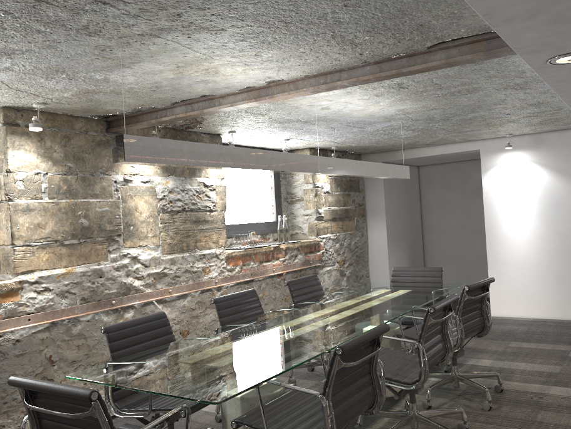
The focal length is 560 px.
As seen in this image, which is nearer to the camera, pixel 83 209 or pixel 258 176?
pixel 83 209

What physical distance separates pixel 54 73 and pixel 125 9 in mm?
968

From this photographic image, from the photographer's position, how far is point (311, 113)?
14.1 ft

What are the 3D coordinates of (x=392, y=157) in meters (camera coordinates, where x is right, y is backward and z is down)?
(1.42, -7.39, -0.77)

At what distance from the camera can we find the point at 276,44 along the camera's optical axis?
2523 mm

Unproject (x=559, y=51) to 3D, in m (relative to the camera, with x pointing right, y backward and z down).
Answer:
(1.19, -2.40, -0.71)

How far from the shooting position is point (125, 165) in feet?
13.8

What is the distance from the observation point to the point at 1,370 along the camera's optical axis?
334cm

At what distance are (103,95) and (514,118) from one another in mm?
3748

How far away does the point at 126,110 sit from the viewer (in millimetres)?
3788

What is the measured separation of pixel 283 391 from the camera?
2.88m

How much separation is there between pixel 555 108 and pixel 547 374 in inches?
87.1

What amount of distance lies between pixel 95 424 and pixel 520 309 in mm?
5763

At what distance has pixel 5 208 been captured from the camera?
345 centimetres

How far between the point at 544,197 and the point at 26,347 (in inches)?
217

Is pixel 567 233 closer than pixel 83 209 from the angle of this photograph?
No

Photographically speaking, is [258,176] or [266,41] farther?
[258,176]

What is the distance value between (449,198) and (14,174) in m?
6.41

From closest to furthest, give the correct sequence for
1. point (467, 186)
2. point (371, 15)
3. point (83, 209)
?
point (371, 15)
point (83, 209)
point (467, 186)

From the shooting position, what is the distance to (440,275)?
15.9 feet

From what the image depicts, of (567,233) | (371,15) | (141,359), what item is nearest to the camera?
(371,15)

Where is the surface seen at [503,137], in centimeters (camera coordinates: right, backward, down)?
(260, -659, -92)

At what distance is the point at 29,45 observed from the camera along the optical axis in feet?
7.67
